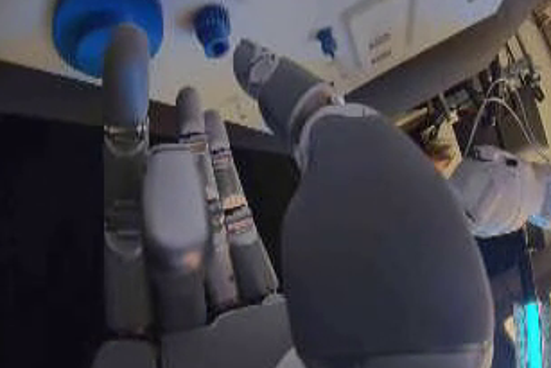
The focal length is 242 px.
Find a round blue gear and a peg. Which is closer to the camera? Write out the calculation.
Round blue gear: pixel (108, 16), depth ≈ 9.1 cm
Peg: pixel (210, 28), depth ≈ 13.0 cm
Depths: 9.1 < 13.0
Closer: round blue gear
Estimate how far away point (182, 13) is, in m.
0.12
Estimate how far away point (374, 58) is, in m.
0.27
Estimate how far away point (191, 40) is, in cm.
14.8
